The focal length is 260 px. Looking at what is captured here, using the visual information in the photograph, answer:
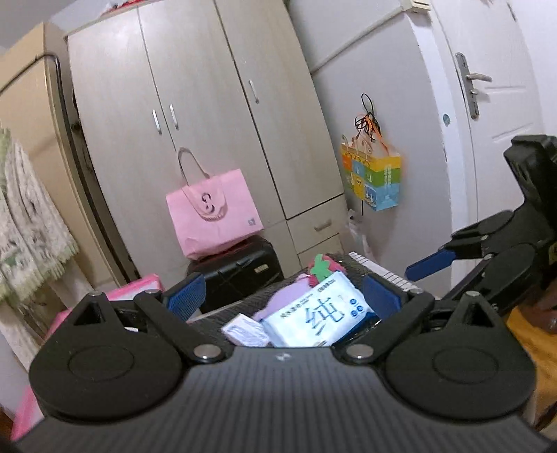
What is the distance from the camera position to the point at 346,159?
3.307 feet

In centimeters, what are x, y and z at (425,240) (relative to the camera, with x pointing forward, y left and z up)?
(85.8, -53.4, -9.0)

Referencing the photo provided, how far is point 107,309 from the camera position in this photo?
70 millimetres

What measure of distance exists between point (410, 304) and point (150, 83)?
44.14 inches

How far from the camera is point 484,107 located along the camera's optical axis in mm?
636

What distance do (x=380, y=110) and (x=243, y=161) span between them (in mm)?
590

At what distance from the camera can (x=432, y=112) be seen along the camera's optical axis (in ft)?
2.043

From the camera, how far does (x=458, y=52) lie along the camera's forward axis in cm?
56.3

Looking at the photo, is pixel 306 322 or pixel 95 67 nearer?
pixel 306 322

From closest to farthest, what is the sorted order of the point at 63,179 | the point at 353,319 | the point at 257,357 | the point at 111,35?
the point at 257,357 → the point at 353,319 → the point at 111,35 → the point at 63,179

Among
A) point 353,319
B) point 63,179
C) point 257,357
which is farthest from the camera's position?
point 63,179

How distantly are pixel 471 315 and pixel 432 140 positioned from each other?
29.76 inches

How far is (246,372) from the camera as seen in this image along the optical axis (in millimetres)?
51

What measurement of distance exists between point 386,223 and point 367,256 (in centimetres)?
21.5

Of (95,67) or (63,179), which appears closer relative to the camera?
(95,67)

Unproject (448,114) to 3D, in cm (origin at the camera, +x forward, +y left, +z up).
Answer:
(61.1, -49.5, 29.8)

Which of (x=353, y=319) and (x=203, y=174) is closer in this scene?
(x=353, y=319)

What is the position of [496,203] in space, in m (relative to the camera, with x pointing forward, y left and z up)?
(0.741, -0.820, 0.046)

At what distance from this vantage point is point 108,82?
784 mm

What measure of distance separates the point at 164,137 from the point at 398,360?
1.064 metres

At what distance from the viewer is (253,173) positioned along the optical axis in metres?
1.102

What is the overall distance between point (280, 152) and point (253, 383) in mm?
1132

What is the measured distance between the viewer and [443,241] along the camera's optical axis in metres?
0.769
